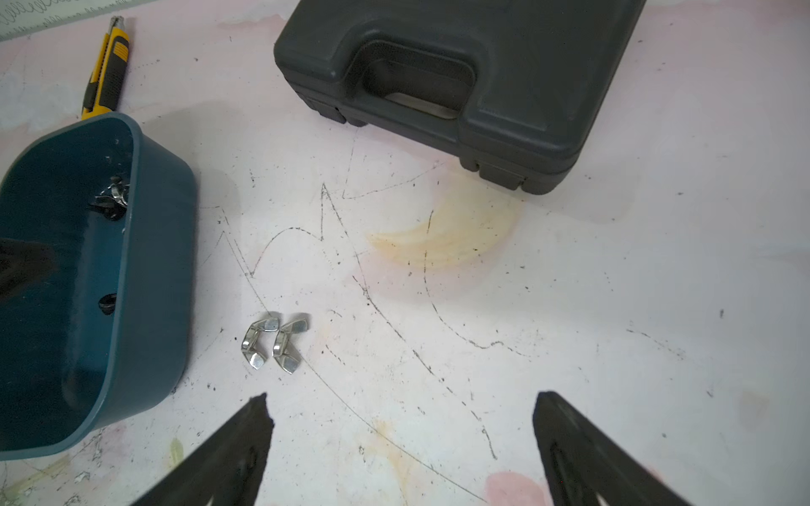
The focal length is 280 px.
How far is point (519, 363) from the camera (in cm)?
19.0
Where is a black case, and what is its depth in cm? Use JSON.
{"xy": [507, 67], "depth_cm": 16.6}
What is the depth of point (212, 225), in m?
0.276
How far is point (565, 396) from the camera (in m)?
0.181
